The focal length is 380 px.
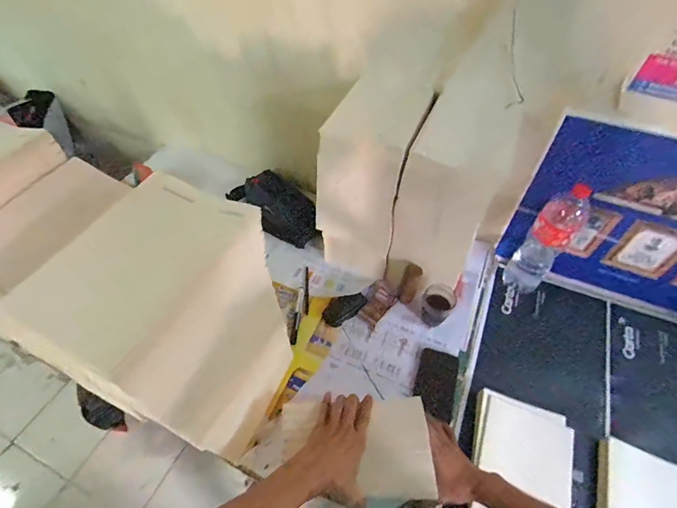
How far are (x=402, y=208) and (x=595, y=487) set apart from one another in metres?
0.662

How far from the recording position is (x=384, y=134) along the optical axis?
2.905 ft

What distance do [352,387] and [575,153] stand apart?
67.4 centimetres

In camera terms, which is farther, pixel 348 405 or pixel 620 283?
pixel 620 283

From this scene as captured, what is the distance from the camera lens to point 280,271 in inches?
37.64

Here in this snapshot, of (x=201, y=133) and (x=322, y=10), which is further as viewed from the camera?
(x=201, y=133)

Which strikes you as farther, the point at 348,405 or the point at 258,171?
the point at 258,171

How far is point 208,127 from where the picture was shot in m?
1.082

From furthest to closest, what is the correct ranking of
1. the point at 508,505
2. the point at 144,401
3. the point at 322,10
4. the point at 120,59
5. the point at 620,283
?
the point at 120,59, the point at 620,283, the point at 322,10, the point at 508,505, the point at 144,401

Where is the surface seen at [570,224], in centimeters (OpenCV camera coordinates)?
(51.8, -6.5, 84.8)

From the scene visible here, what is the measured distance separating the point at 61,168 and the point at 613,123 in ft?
3.163

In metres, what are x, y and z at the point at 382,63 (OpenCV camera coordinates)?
(0.093, -0.403, 0.804)

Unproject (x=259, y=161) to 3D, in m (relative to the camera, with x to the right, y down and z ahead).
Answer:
(-0.228, -0.268, 1.099)

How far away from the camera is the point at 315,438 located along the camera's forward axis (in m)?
0.569

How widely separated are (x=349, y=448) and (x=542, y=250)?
691mm

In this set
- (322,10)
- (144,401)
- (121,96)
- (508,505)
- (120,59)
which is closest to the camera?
(144,401)

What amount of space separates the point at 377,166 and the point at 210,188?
0.650 meters

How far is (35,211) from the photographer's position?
1.703ft

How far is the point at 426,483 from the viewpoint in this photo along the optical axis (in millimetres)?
536

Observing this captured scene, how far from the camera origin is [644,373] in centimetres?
90.2

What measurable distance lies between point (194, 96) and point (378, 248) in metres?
0.664

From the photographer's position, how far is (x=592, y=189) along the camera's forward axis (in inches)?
32.38

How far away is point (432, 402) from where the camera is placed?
2.524 feet
